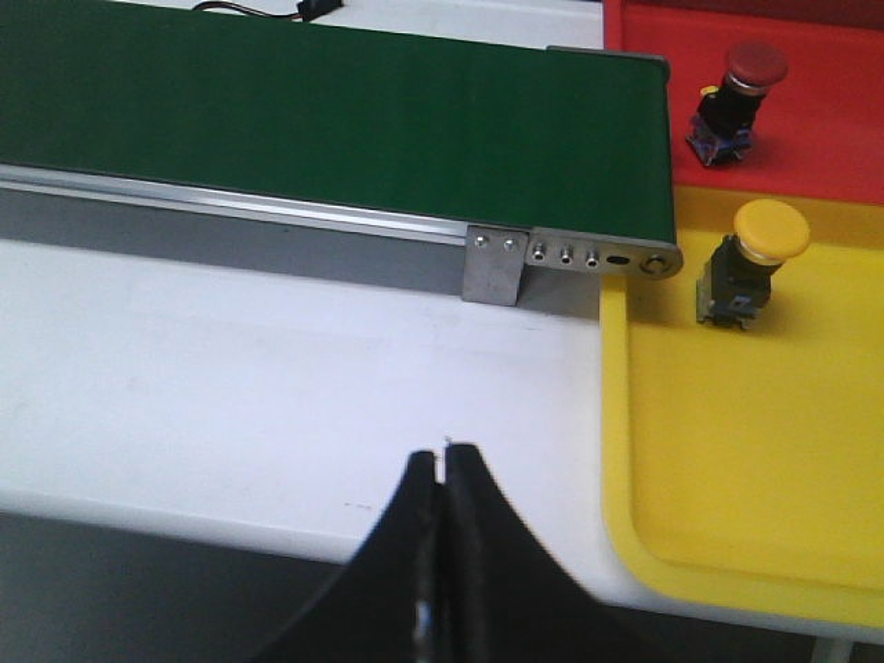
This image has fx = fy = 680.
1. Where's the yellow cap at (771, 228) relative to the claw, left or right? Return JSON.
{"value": "right"}
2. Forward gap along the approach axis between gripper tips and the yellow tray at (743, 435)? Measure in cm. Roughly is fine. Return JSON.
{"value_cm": 22}
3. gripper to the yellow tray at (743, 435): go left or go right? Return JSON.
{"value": "right"}
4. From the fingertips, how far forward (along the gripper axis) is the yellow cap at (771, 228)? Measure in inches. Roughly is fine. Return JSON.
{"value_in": 10}
